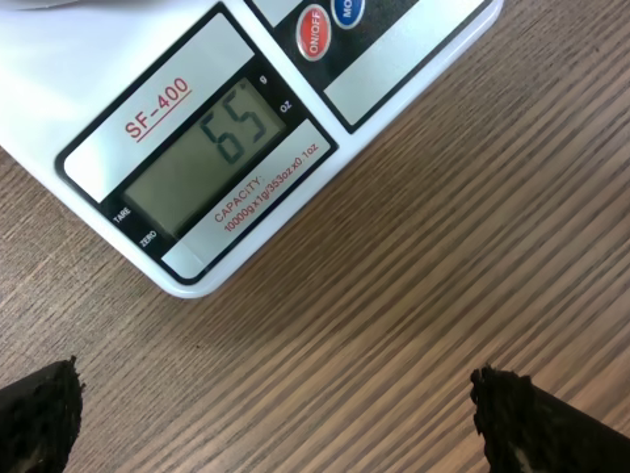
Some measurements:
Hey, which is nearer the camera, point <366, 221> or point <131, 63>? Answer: point <131, 63>
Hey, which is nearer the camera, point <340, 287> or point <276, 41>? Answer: point <276, 41>
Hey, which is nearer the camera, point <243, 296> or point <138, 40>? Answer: point <138, 40>
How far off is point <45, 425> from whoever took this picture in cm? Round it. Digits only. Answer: 8
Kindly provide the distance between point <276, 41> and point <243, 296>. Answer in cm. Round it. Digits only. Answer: 9
